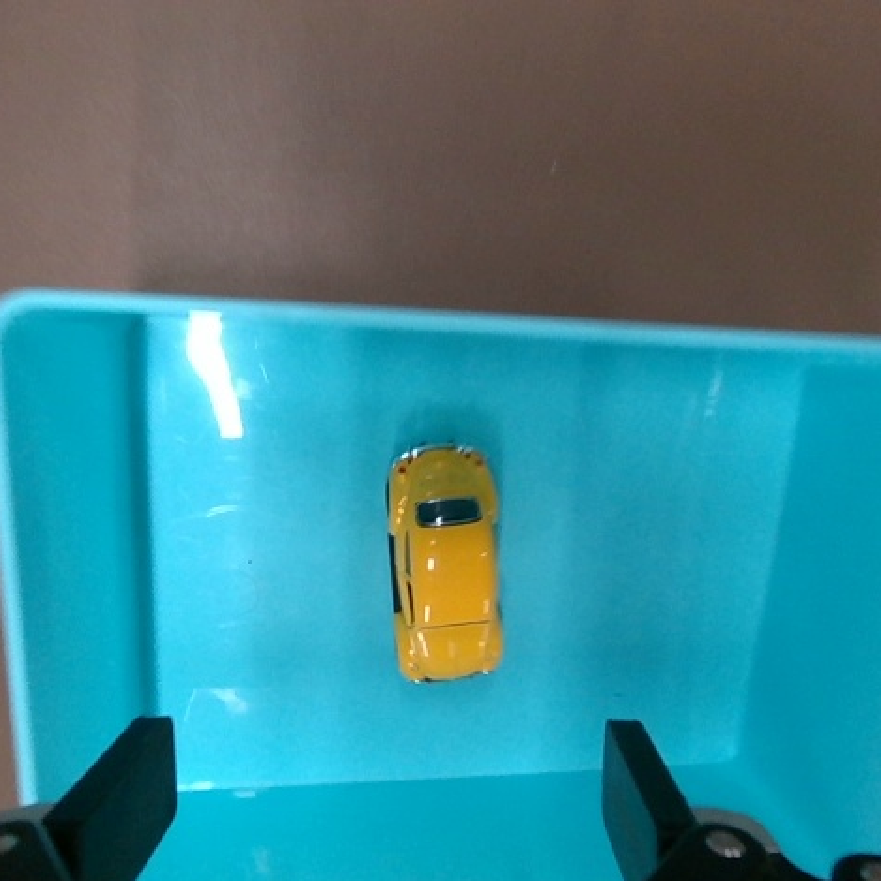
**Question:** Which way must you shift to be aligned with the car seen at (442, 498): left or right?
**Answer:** right

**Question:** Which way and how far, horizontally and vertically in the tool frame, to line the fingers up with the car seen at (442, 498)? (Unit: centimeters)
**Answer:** right by 1.2; up by 3.6

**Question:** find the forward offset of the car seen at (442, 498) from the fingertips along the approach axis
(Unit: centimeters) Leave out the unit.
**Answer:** 12.2

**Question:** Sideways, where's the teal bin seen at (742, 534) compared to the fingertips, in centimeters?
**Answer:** right by 15.8

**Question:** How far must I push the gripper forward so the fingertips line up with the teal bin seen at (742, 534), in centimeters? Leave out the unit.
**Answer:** 18.9

